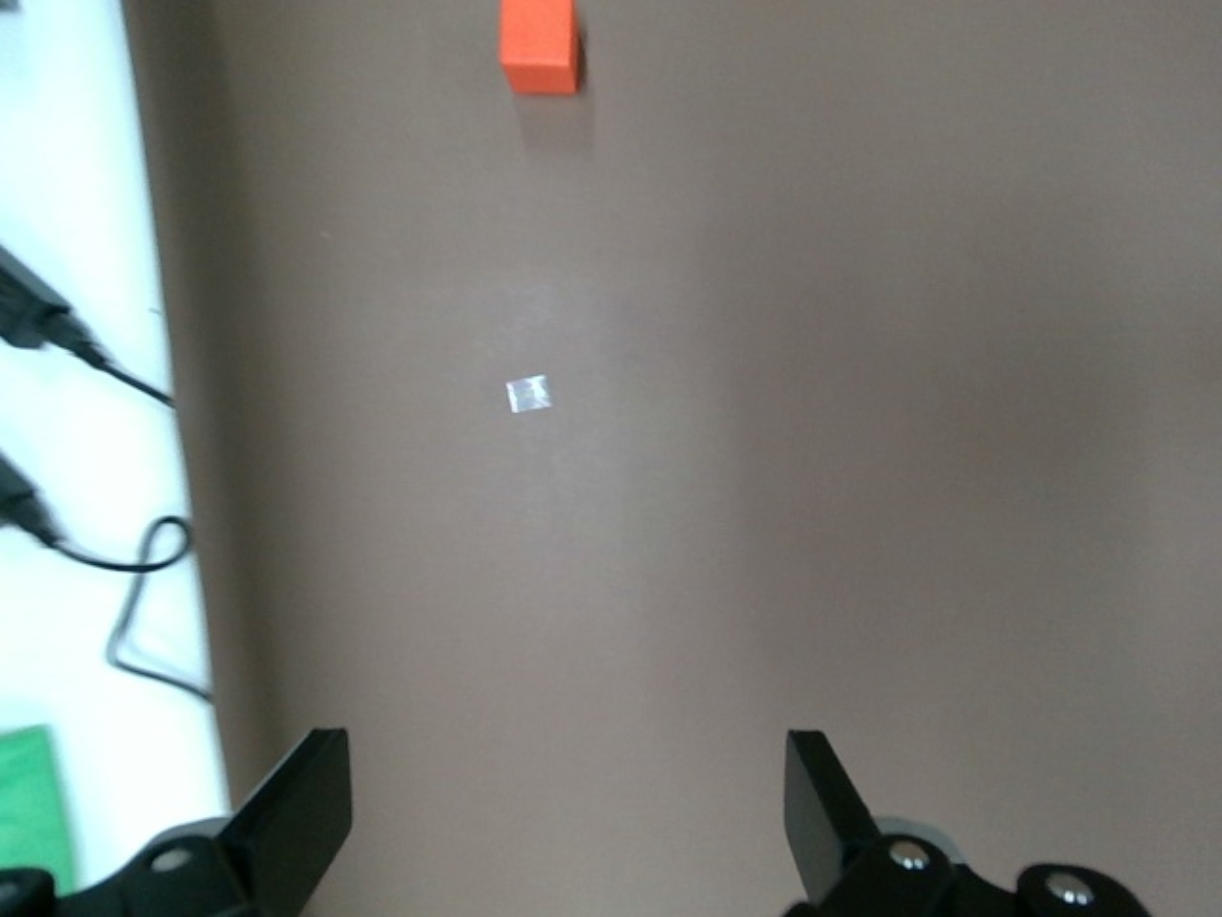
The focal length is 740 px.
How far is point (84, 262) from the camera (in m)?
0.567
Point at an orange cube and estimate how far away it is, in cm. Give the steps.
Pixel: (539, 44)
Edges: (499, 47), (581, 47)
Size in pixels = 581 - 499 = 82 px
Actual size: about 5.7 cm
Depth = focal length * actual size / size in pixels = 740 * 5.7 / 82 = 51.4 cm
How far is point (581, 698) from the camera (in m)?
0.585
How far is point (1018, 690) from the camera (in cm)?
57.4
